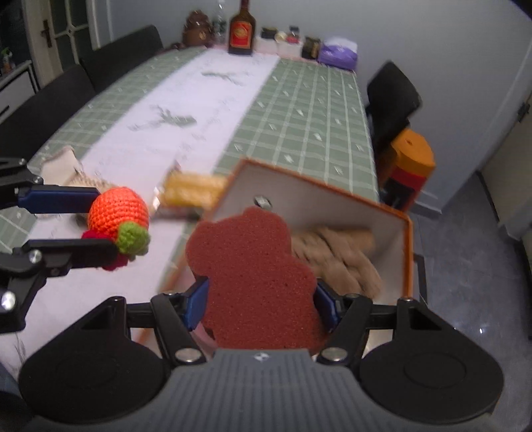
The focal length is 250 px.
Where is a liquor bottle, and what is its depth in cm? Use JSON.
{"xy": [242, 23], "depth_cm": 65.7}
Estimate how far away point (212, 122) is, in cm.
49.7
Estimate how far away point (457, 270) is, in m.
1.19
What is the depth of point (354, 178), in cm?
43.6
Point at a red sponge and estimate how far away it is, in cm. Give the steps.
Pixel: (261, 290)
Edge pixels: (208, 297), (312, 272)
Apparent span = √((312 − 208)² + (297 − 272)²) = 107 px
True span ≈ 5.7 cm
Depth = focal length × true span / apparent span = 250 × 5.7 / 107 = 13.3 cm
